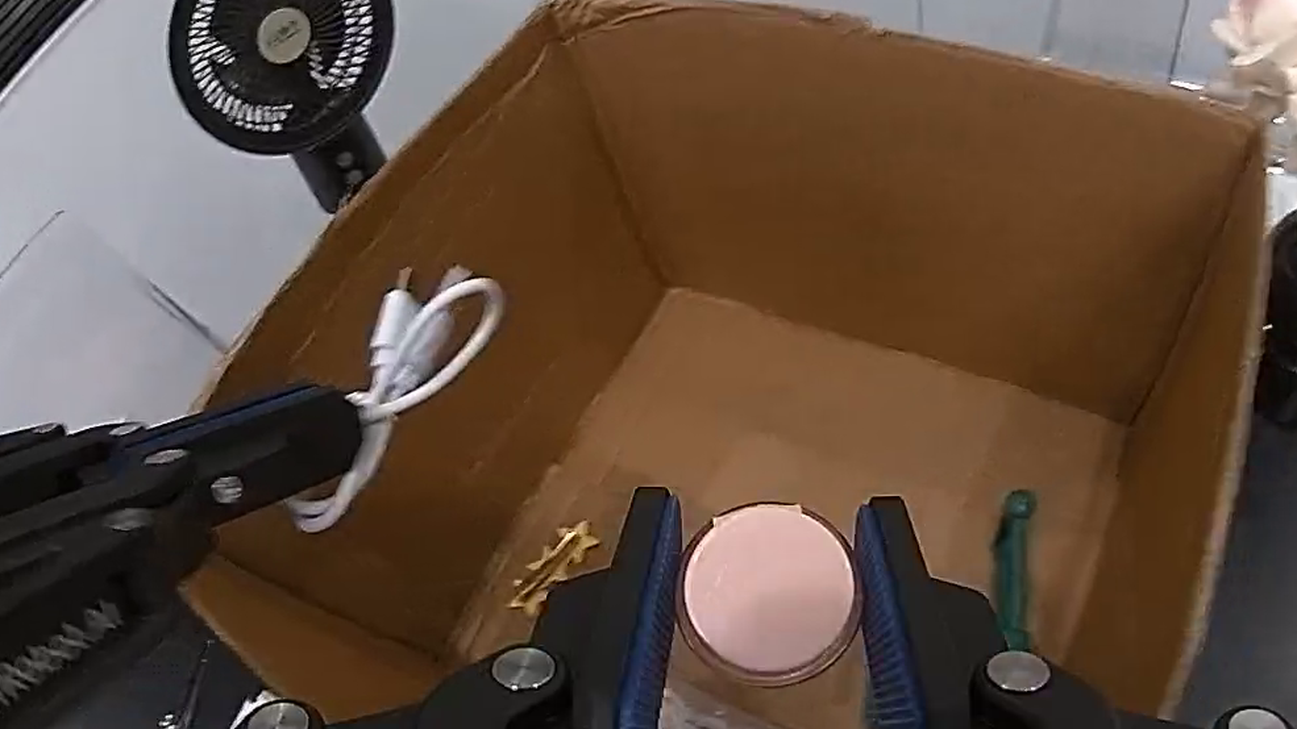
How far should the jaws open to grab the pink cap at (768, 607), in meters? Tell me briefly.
My estimate is 0.021 m.

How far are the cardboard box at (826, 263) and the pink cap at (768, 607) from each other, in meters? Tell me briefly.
Looks like 0.317 m.

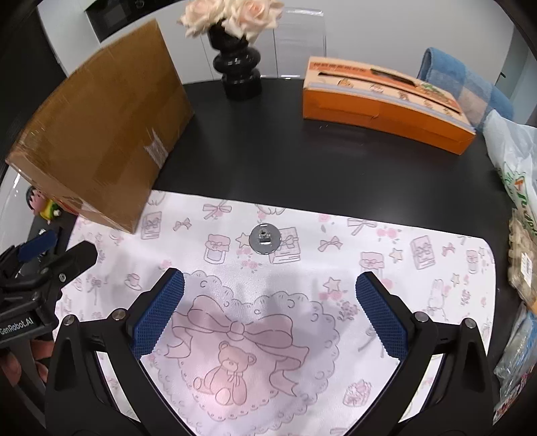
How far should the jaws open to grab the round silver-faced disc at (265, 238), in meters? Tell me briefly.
My estimate is 0.038 m.

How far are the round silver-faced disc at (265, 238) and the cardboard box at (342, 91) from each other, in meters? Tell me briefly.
Looks like 0.245 m.

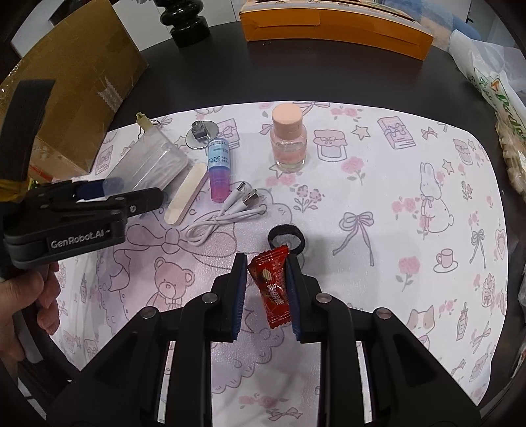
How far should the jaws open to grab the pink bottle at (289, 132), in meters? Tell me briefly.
My estimate is 0.026 m.

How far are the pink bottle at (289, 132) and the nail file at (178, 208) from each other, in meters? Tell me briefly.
Looks like 0.113 m.

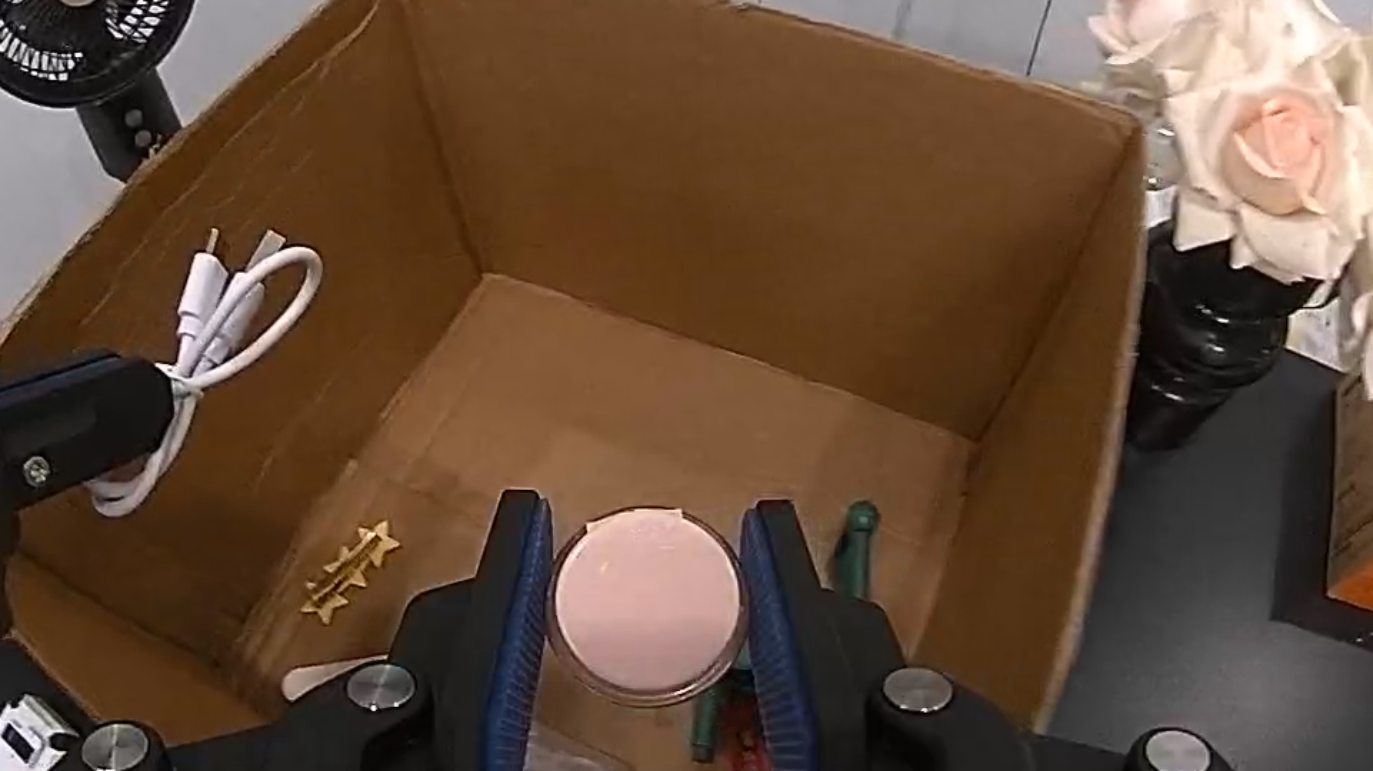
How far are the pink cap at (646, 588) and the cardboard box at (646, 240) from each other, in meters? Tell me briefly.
Looks like 0.315 m.

